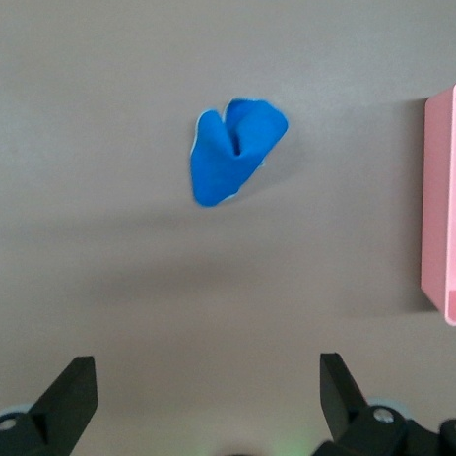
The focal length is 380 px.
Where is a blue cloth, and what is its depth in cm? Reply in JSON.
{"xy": [230, 146], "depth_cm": 49.8}
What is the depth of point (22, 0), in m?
0.564
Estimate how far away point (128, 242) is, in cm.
62.5
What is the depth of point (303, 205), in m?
0.597
